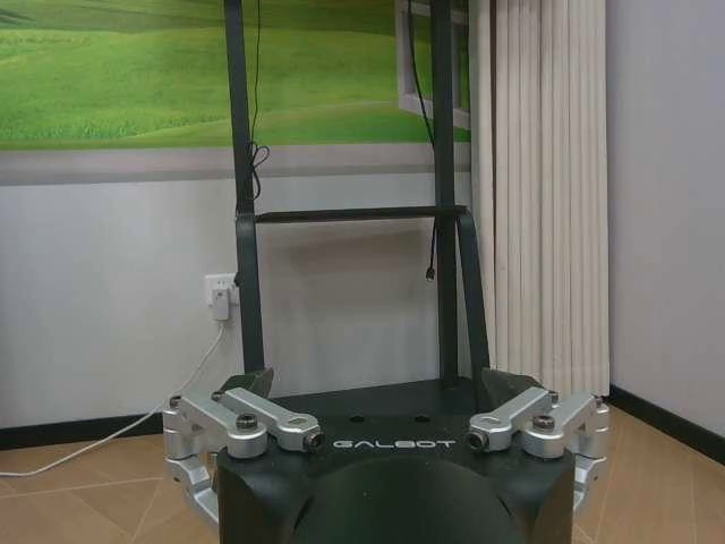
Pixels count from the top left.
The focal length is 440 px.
Input: How far is the surface at (617,308) from where the picture was taken? I need it in cm. Answer in a sentence.
Output: In this image, the depth of the surface at (617,308) is roughly 124.5 centimeters.
Input: Between the surface at (235,39) and the surface at (412,168), which is further from where the shot was taken? Answer in a sentence.
Output: Ranking the surface at (412,168) and the surface at (235,39) by depth, the farther comes out as the surface at (412,168).
Input: How far does the surface at (531,203) lie from the point of view of this shot? I need it in cm. Answer in a sentence.
Output: Relative to the camera, the surface at (531,203) sits at a depth of 117.8 centimeters.
Input: how far away is the surface at (235,39) from the surface at (241,205)
I need it in cm. Answer in a sentence.
Output: The surface at (241,205) and the surface at (235,39) sit about 38.5 centimeters from each other.
Input: How far is the surface at (531,203) away from the surface at (617,308)? I need it in cm. Answer in a sentence.
Output: The segment joining the surface at (531,203) and the surface at (617,308) has a length of 40.4 centimeters.
Input: distance the surface at (664,354) and the surface at (499,244)
I need it in cm. Answer in a sentence.
Output: Measured point to point, the surface at (664,354) and the surface at (499,244) are 49.8 centimeters apart.
Input: what is distance of the surface at (241,205) to the camera
I need it in cm. Tell me briefly.
Output: The scene depth at the surface at (241,205) is 105.7 centimeters.
Input: From the camera, how far is the surface at (664,354)? I need it in cm. Tell me briefly.
Output: The scene depth at the surface at (664,354) is 111.0 centimeters.
